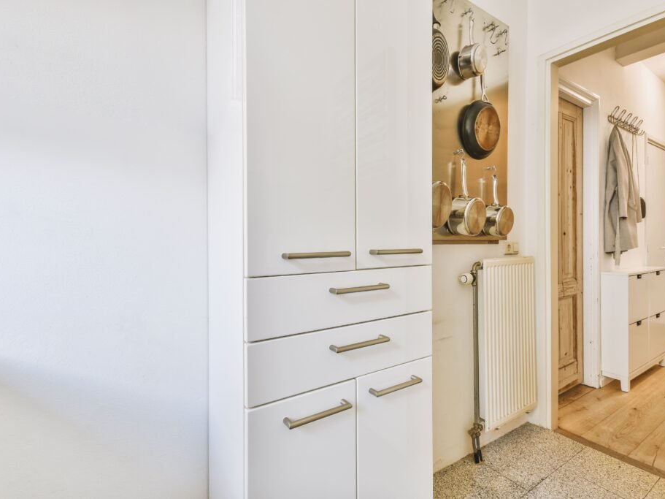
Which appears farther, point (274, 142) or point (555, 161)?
point (555, 161)

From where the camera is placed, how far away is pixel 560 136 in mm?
2718

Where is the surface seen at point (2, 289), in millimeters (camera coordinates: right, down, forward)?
(-889, 108, 988)

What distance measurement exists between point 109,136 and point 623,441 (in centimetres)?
295

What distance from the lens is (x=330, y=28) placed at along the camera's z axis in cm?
109

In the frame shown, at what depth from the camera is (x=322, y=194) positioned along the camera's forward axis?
3.53ft

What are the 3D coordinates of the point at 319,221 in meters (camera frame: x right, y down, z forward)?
(-0.04, -0.08, 1.07)

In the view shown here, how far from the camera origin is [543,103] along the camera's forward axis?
7.21ft

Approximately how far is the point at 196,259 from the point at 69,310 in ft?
1.26

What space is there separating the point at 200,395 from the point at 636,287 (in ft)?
10.8

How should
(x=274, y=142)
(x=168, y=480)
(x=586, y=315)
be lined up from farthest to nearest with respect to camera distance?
(x=586, y=315) > (x=168, y=480) > (x=274, y=142)

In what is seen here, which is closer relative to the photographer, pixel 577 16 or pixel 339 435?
pixel 339 435

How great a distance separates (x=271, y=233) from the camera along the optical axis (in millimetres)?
986

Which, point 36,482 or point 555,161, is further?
point 555,161

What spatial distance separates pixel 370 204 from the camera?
1.19 m

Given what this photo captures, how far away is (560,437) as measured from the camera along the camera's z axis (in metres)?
2.10

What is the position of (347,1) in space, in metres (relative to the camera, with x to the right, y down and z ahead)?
(0.05, -0.77, 1.12)

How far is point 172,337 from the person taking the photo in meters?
1.23

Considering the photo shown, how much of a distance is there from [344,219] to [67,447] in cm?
105

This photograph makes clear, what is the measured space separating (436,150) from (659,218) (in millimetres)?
3713

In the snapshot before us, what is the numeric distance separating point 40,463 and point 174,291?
0.58 metres

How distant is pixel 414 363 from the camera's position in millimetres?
1326

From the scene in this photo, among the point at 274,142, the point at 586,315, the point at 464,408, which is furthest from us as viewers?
the point at 586,315
